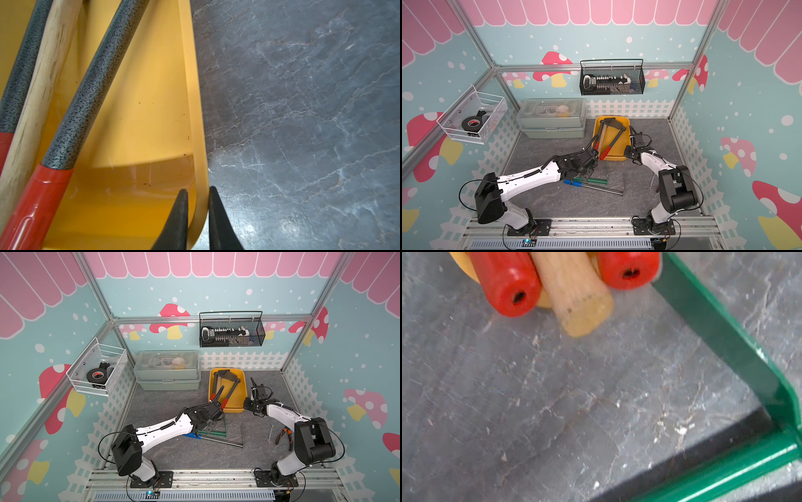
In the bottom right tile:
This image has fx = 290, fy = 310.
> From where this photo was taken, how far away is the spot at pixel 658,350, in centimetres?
21.7 centimetres
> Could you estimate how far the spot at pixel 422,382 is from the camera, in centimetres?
23.7 centimetres
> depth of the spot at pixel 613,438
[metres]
0.212 metres
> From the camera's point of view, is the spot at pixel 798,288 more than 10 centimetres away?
Yep
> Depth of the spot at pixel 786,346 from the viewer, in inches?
8.1 inches
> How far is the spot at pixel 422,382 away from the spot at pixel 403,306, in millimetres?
64 millimetres
